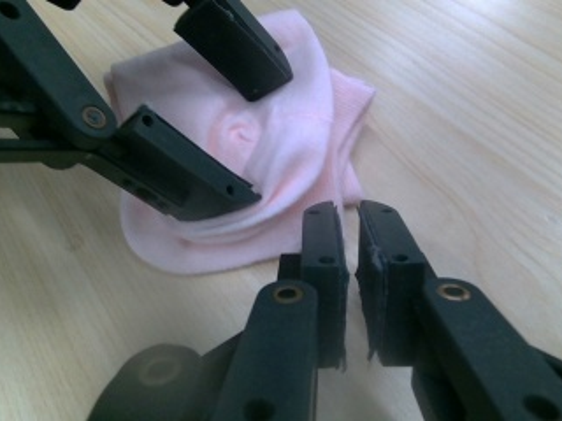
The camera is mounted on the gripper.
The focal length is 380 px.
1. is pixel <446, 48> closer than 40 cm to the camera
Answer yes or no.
Yes.
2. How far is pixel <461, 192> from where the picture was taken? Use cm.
Approx. 13.4 cm.
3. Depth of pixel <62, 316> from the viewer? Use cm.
Approx. 11.8 cm.
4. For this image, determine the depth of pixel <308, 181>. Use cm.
Approx. 11.5 cm.
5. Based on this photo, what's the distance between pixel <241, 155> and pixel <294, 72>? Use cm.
Approx. 3.8 cm.
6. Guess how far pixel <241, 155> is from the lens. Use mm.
Approx. 135 mm.
